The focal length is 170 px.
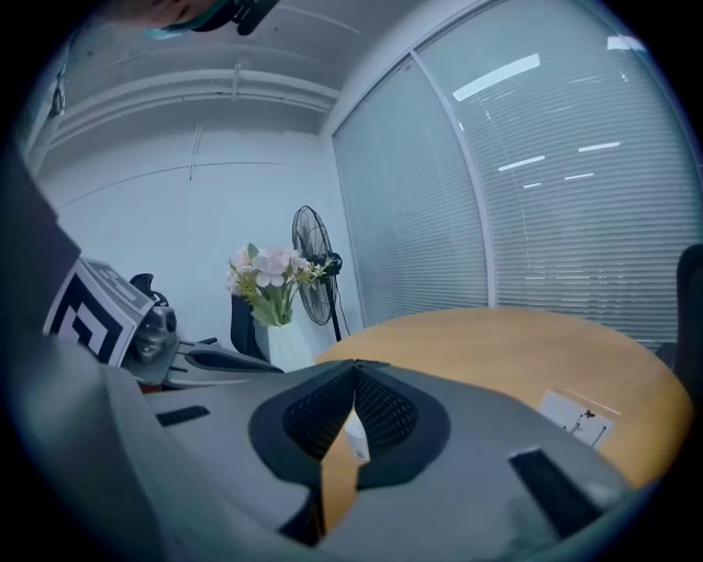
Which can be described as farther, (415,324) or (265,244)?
(265,244)

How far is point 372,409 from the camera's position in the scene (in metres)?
0.075

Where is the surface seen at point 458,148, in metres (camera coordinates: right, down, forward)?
(0.521, -0.635, 0.606)

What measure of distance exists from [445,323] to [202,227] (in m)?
1.811

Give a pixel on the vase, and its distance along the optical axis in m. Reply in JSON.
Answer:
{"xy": [289, 343], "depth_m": 0.227}

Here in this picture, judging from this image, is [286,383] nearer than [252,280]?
Yes

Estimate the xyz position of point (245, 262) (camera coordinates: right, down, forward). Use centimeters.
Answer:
(-14.9, -2.1, 20.7)

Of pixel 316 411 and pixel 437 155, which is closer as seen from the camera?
pixel 316 411

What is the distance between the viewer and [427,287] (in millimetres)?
940

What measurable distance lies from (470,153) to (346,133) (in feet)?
3.917

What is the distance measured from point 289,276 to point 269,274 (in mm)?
31

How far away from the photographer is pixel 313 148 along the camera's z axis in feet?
5.195

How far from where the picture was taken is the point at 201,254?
108.3cm

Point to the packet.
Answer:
[577,417]

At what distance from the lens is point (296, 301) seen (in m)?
1.462

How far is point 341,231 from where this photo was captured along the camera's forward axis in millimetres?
1575

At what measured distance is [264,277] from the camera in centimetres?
21.0

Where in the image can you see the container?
[359,441]

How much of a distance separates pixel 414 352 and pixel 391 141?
123.6cm

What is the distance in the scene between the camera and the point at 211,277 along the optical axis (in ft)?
3.679
